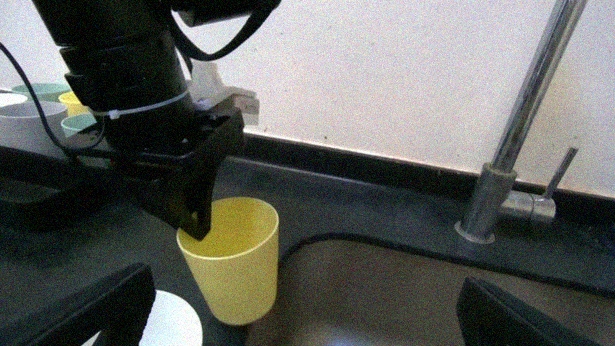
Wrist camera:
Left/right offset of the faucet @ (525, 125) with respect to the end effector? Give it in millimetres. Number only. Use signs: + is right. 232
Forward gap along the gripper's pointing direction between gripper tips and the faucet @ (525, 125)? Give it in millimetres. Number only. 259
